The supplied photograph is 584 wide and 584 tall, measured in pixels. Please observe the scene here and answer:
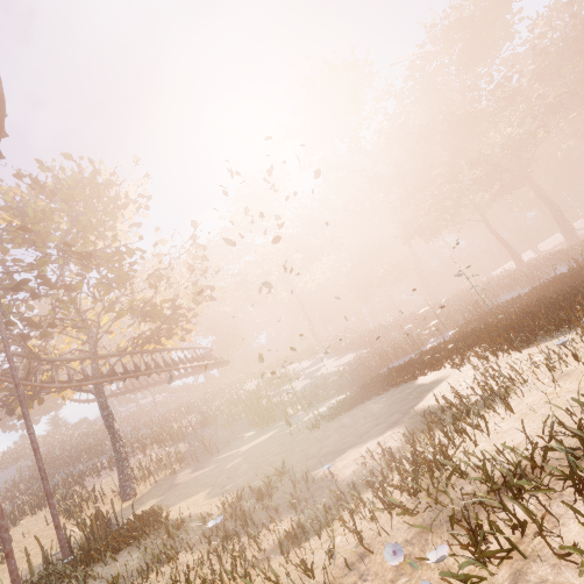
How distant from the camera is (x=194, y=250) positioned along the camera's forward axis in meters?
23.1

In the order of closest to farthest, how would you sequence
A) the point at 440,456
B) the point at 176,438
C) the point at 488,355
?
1. the point at 440,456
2. the point at 488,355
3. the point at 176,438

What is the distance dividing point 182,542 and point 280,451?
465 centimetres

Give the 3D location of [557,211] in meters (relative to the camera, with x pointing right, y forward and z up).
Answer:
(33.35, 49.76, 10.27)

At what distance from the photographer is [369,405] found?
11906mm

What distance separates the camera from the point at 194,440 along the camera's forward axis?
23943 millimetres

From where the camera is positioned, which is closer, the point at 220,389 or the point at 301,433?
the point at 301,433

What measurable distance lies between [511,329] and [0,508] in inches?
482

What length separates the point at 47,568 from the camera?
9.32 m

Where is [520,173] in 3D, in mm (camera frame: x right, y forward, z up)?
(28446, 48953, 14869)

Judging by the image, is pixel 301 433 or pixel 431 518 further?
pixel 301 433

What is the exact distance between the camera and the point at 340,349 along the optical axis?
127ft

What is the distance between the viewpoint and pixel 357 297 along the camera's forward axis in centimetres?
5842

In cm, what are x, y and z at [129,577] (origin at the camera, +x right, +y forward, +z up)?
(-311, 693, -542)

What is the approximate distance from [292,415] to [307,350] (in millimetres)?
25253

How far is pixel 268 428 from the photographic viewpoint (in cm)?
2266

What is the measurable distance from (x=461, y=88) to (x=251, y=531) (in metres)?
60.0

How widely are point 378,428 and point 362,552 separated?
17.0 feet

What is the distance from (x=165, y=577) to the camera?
6.50 m

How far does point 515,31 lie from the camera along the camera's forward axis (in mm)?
50734

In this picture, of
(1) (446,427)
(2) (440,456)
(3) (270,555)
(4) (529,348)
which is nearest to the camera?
(2) (440,456)

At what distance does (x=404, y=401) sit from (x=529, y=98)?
53.9m

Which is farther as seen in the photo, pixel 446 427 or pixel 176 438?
pixel 176 438
